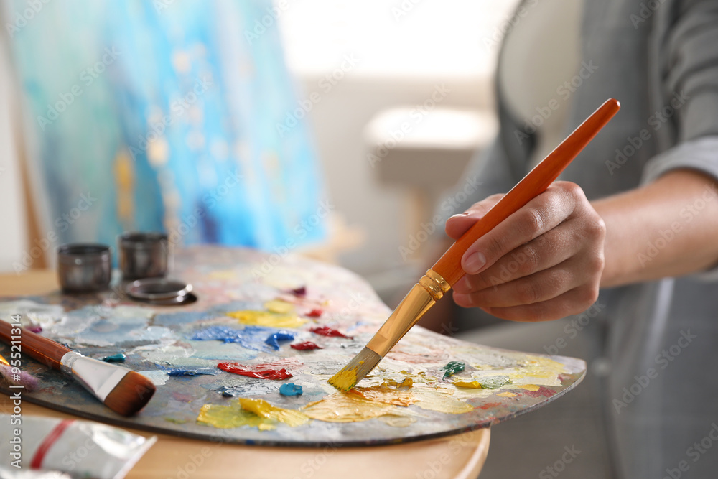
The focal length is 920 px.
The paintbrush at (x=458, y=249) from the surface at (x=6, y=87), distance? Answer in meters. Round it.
0.59 metres.
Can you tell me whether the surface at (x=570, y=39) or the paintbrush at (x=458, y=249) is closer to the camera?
The paintbrush at (x=458, y=249).
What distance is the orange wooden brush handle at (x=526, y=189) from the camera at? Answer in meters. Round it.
0.49 metres.
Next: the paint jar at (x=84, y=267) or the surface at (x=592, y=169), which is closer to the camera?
The paint jar at (x=84, y=267).
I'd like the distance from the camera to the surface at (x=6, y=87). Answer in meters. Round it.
0.90 metres.
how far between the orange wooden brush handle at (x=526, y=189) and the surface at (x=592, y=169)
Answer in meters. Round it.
0.31 metres.
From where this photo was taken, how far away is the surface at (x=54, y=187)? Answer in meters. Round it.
0.90 metres.
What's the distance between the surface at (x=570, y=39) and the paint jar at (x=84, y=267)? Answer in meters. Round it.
0.48 metres.
